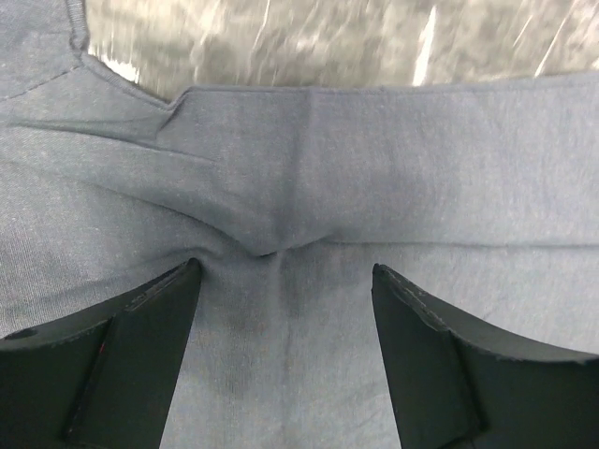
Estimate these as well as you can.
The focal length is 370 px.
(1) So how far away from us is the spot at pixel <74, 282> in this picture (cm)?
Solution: Approximately 14.0 cm
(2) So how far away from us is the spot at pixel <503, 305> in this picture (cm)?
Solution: Approximately 21.1 cm
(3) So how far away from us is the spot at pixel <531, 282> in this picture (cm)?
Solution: Approximately 21.2 cm
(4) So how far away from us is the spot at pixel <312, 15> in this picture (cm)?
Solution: Approximately 13.3 cm
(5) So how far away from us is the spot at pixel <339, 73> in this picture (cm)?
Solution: Approximately 14.2 cm
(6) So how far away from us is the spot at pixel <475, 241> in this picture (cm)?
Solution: Approximately 19.0 cm
